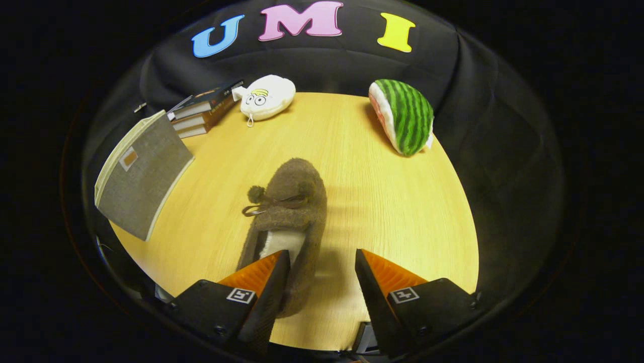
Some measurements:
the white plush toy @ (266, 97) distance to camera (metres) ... 0.36
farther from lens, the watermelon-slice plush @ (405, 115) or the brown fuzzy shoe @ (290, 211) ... watermelon-slice plush
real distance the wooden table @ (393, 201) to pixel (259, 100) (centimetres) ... 42
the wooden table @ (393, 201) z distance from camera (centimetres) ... 26
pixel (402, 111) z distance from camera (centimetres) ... 28
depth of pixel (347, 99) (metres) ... 0.53
